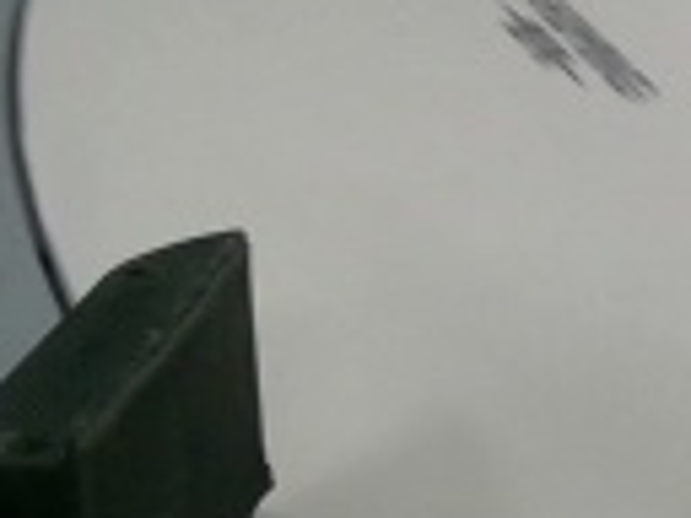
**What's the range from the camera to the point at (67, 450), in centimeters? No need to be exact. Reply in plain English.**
The point at (67, 450) lies at roughly 7 cm from the camera.

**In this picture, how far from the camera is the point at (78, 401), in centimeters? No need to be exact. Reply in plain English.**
Relative to the camera, the point at (78, 401) sits at a depth of 7 cm.

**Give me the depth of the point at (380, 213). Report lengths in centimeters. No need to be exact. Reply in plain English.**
The distance between the lens and the point at (380, 213) is 15 cm.

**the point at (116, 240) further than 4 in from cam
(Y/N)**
Y.

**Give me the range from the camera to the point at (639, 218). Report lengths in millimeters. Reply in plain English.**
Measured from the camera, the point at (639, 218) is 144 mm away.

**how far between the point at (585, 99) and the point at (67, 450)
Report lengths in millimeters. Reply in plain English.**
The point at (585, 99) and the point at (67, 450) are 114 mm apart.

